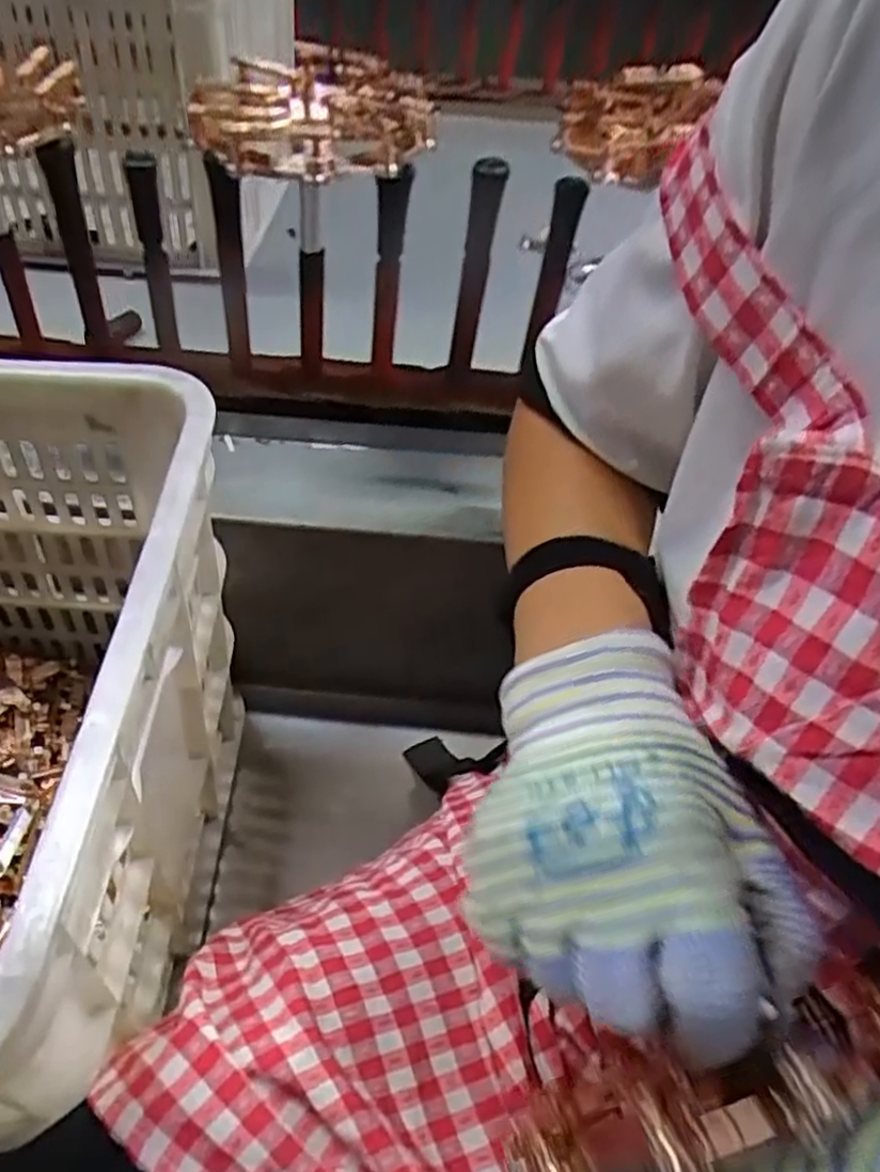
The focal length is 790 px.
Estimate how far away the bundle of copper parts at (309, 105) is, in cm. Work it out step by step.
Edge pixels: (186, 113), (435, 113)
Actual size ≈ 13.5 cm
Apparent size = 435 − 186 = 249 px
Depth = focal length × actual size / apparent size = 790 × 13.5 / 249 = 42.8 cm
